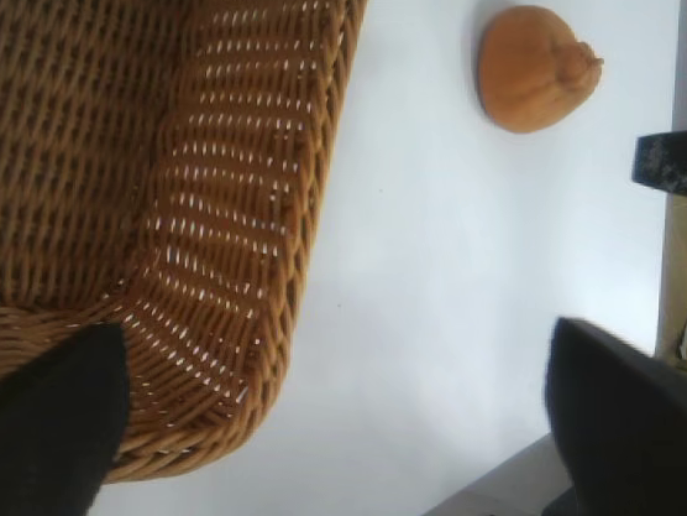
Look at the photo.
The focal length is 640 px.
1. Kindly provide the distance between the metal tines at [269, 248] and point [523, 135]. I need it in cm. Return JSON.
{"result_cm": null}
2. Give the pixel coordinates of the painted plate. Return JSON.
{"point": null}
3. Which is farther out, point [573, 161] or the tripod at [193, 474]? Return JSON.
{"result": null}
